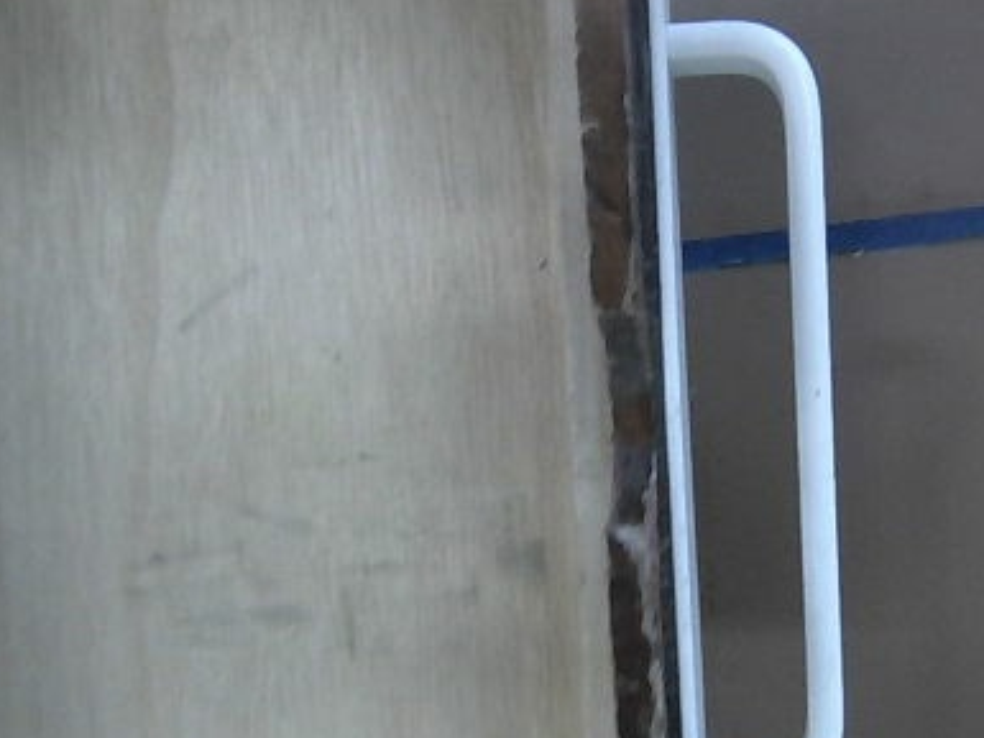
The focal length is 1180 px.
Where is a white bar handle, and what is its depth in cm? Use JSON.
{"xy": [699, 49], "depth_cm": 24.2}
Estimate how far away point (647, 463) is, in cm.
23.4
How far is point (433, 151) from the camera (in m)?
0.289
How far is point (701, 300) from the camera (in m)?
0.387
